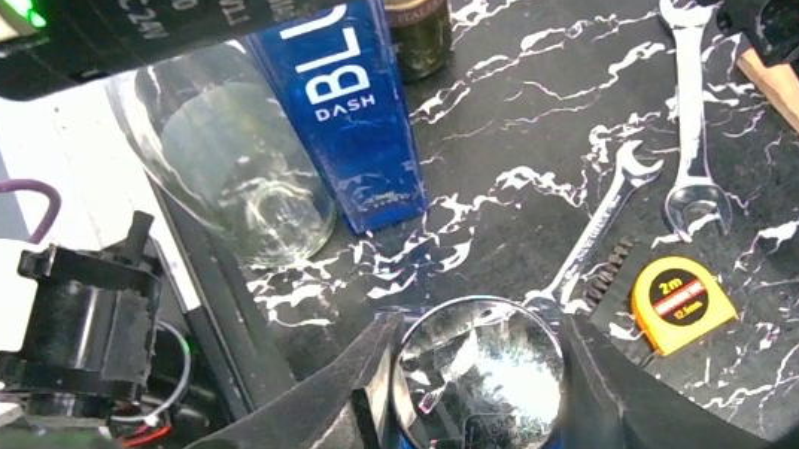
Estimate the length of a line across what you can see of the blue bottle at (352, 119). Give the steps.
Physical size ~ 5.7 cm
Edge pixels: (298, 136), (405, 103)
Apparent size = sqrt((405 - 298)**2 + (136 - 103)**2) = 112 px
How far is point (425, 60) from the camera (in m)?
0.495
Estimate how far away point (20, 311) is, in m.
0.282
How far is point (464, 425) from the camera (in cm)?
12.6
